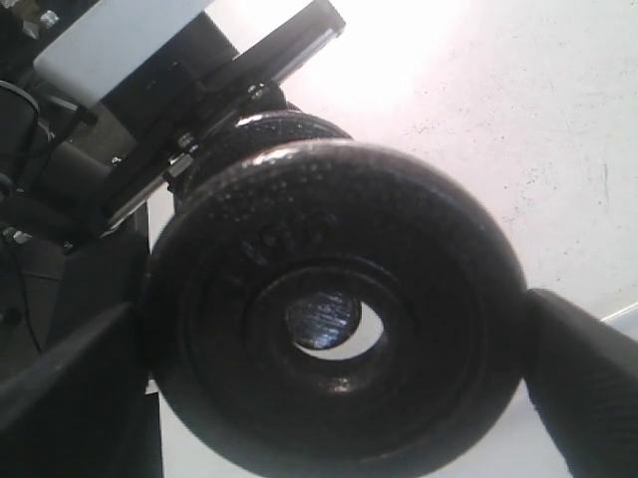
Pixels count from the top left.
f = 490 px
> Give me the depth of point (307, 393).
About 4.0 inches.
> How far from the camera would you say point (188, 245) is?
It's 3.7 inches away.
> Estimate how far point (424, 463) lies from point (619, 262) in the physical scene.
Estimated: 10.9 inches.
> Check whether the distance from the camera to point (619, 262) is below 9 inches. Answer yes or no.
No.
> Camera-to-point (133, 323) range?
It's about 3.9 inches away.
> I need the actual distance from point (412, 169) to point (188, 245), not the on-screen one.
About 1.8 inches apart.
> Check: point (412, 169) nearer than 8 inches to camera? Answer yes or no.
Yes.
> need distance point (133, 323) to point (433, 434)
Close to 2.6 inches.
